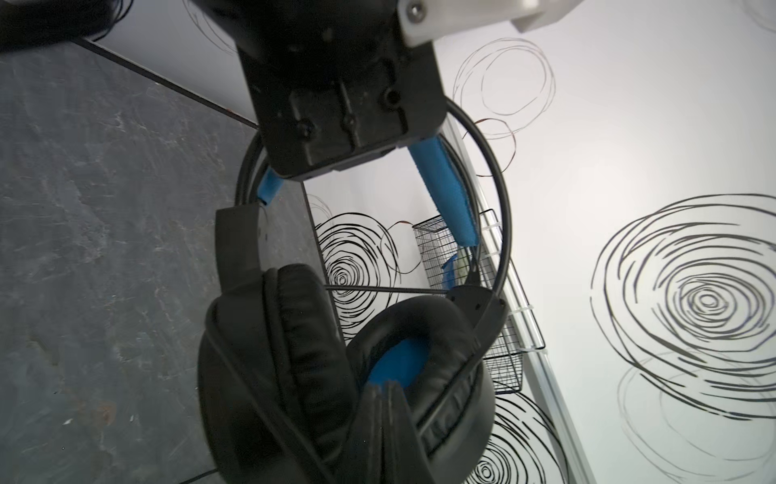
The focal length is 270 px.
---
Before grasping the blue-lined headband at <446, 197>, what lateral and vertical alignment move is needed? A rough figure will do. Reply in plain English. Jog 5 cm right and 3 cm up.
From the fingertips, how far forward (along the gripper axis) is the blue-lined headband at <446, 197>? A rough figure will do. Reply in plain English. Looks like 11 cm.
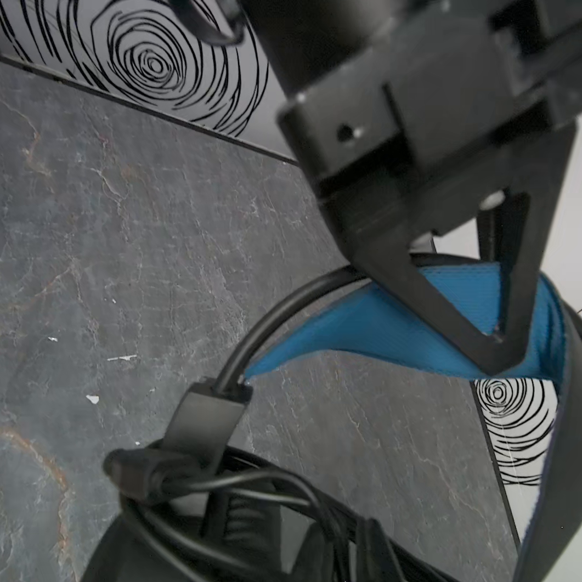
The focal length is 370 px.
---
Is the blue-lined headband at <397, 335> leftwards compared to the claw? No.
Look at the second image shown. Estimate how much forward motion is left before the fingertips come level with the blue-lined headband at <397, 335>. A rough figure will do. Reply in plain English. 6 cm along the approach axis.
